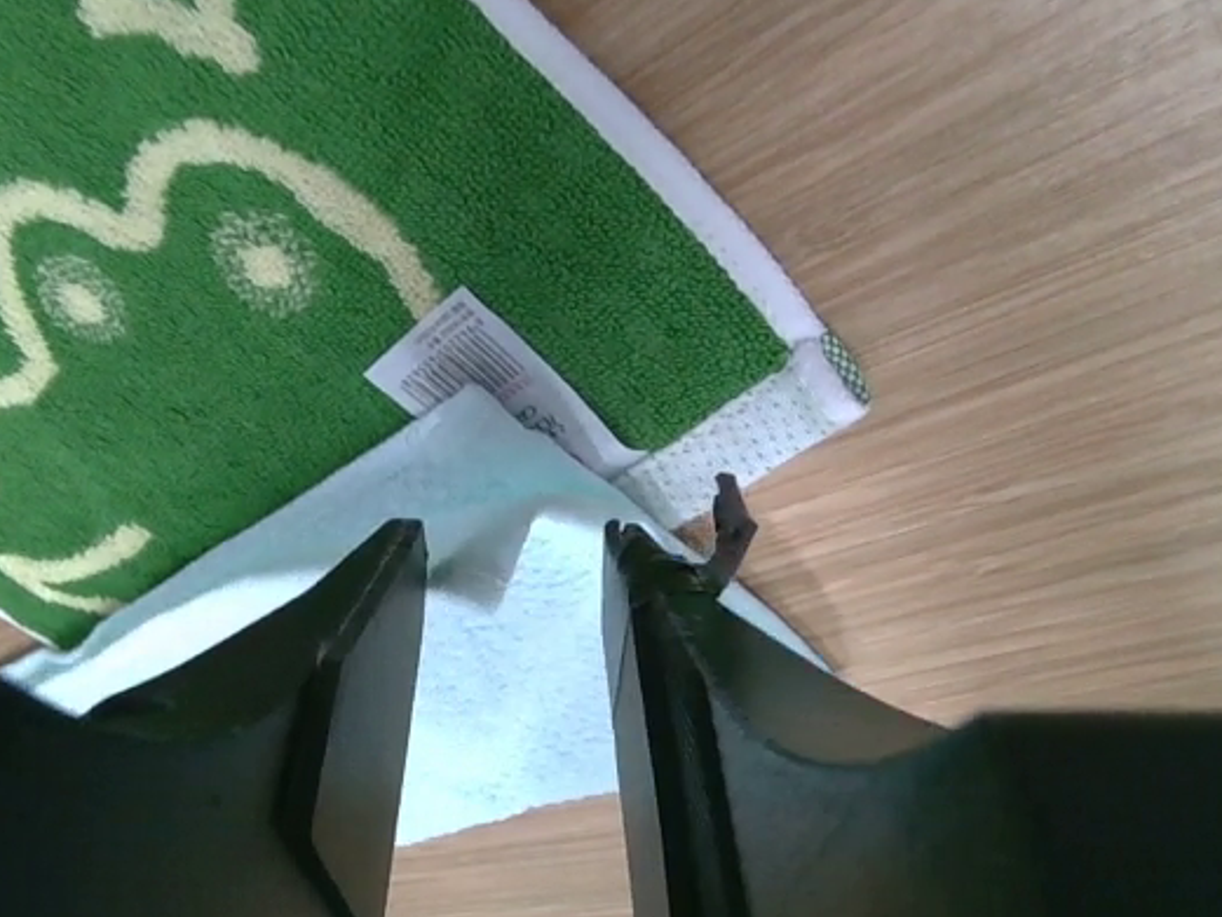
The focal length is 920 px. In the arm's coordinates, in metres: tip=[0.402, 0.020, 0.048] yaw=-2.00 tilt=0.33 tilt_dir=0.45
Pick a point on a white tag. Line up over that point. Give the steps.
White tag: at (463, 345)
Where the gripper would land: (555, 424)
Offset right in the image ≈ -0.018 m
Offset up in the image ≈ 0.015 m
Image right, in the arm's axes = (cos(yaw), sin(yaw)) = (cos(-2.00), sin(-2.00)) = (-0.416, -0.909)
Image up, in the arm's axes = (-sin(yaw), cos(yaw)) = (0.909, -0.416)
Move = offset right × image right + offset up × image up = -0.018 × (-0.416, -0.909) + 0.015 × (0.909, -0.416) = (0.021, 0.010) m
Target = tip + move = (0.402, 0.020) + (0.021, 0.010) = (0.423, 0.030) m
Length of the move = √(0.021² + 0.010²) = 0.023 m
Already lined up (within 0.02 m)? 0.023 ≥ 0.02, so no
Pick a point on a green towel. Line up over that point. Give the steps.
Green towel: at (144, 141)
Where the gripper would land: (555, 424)
Offset right in the image ≈ -0.073 m
Offset up in the image ≈ 0.048 m
Image right, in the arm's axes = (cos(yaw), sin(yaw)) = (cos(-2.00), sin(-2.00)) = (-0.416, -0.909)
Image up, in the arm's axes = (-sin(yaw), cos(yaw)) = (0.909, -0.416)
Move = offset right × image right + offset up × image up = -0.073 × (-0.416, -0.909) + 0.048 × (0.909, -0.416) = (0.074, 0.046) m
Target = tip + move = (0.402, 0.020) + (0.074, 0.046) = (0.476, 0.066) m
Length of the move = √(0.074² + 0.046²) = 0.087 m
Already lined up (within 0.02 m)? 0.087 ≥ 0.02, so no
